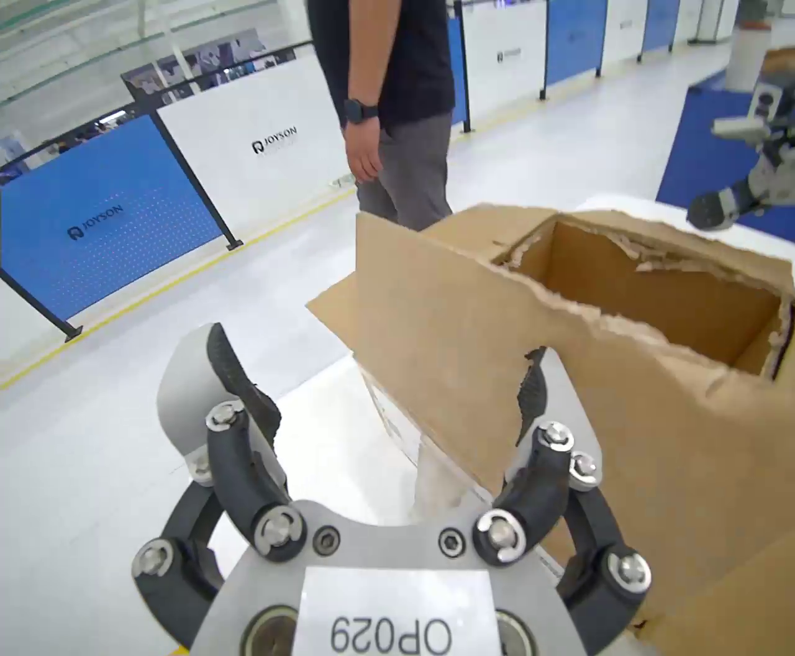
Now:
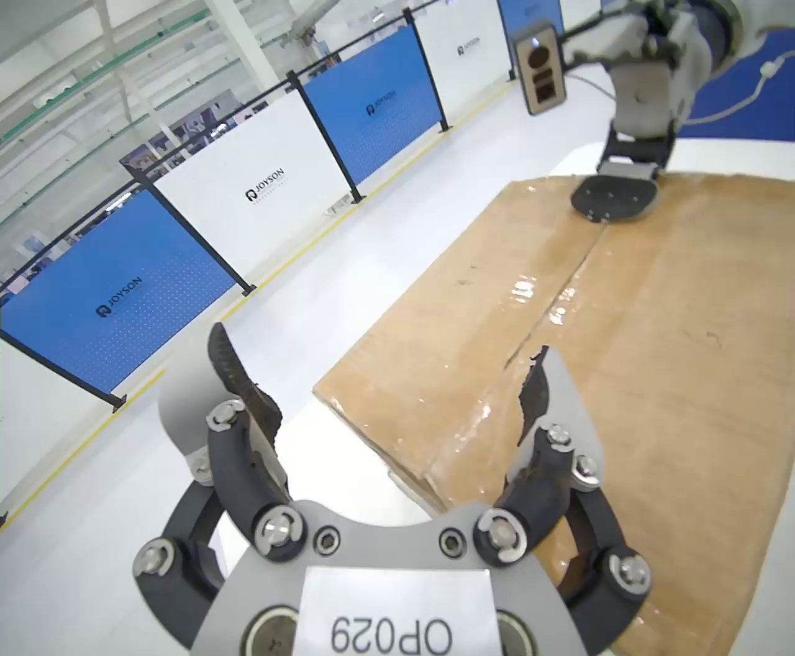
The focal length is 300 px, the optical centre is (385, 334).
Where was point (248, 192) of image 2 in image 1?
[255, 144]
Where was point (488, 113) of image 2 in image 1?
[511, 126]
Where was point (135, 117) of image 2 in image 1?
[149, 33]
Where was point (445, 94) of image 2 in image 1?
[474, 96]
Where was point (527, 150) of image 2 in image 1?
[540, 174]
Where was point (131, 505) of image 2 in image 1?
[72, 443]
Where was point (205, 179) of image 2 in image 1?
[212, 118]
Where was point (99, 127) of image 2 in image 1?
[108, 35]
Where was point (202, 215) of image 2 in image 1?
[201, 156]
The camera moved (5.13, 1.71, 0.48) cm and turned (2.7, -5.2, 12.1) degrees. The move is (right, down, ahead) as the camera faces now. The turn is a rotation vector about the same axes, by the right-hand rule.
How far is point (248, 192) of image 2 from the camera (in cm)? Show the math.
Match in image 1: (255, 144)
Lens distortion: small
Corrected for the turn = (255, 144) rotated by (-2.7, 5.2, -12.1) degrees = (256, 196)
Parallax in x = 256 - 248 = 8 px, too small to triangulate
Estimated depth ~ 250.6 cm
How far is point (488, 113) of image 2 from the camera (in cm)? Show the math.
Match in image 1: (511, 126)
Lens distortion: too large to triangulate
Estimated depth ~ 328.3 cm
